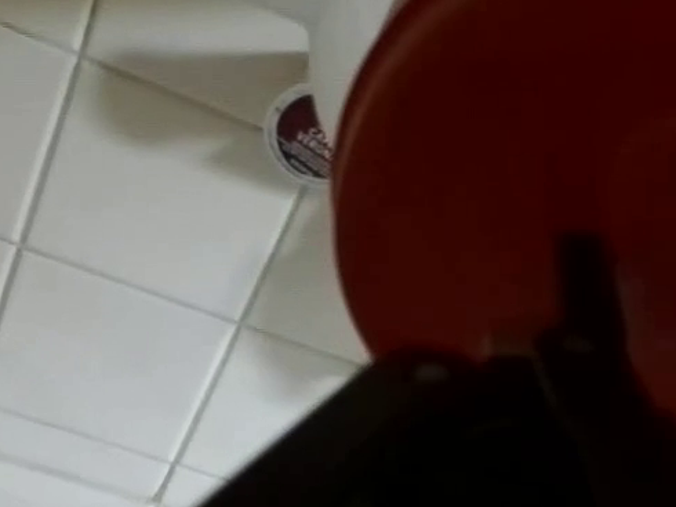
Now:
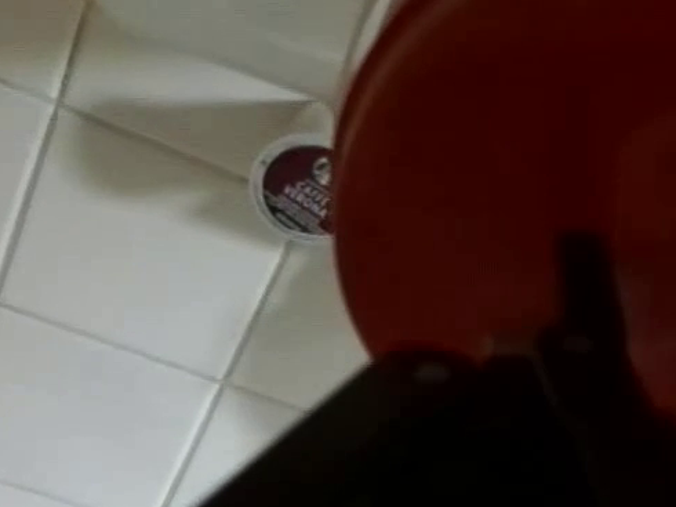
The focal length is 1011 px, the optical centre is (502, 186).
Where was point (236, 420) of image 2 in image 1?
[253, 358]
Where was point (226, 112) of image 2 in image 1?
[241, 63]
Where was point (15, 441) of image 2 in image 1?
[43, 380]
